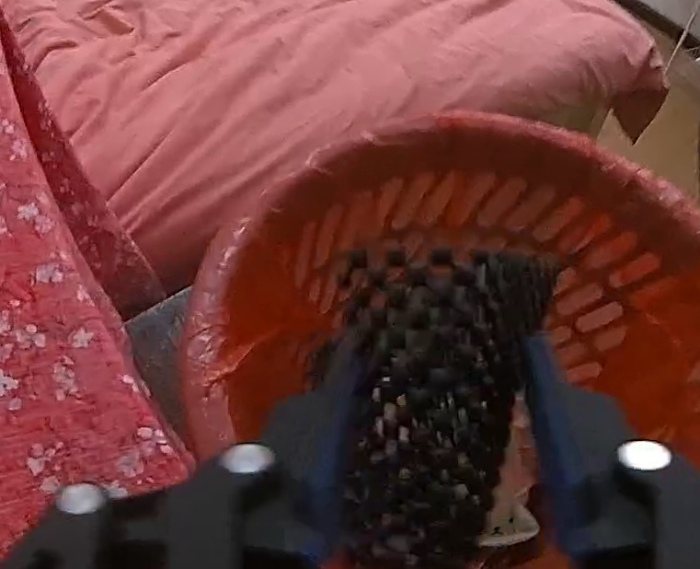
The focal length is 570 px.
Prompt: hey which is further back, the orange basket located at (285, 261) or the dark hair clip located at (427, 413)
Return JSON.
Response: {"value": "orange basket"}

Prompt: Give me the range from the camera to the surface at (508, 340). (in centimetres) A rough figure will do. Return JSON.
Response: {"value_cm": 12}

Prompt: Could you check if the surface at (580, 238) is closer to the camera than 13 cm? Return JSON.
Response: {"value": false}

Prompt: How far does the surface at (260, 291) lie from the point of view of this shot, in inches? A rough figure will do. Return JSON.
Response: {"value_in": 10}

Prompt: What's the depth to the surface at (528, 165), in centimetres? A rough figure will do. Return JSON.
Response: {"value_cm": 30}

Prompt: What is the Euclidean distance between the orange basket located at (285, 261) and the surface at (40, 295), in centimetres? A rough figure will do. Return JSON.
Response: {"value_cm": 12}

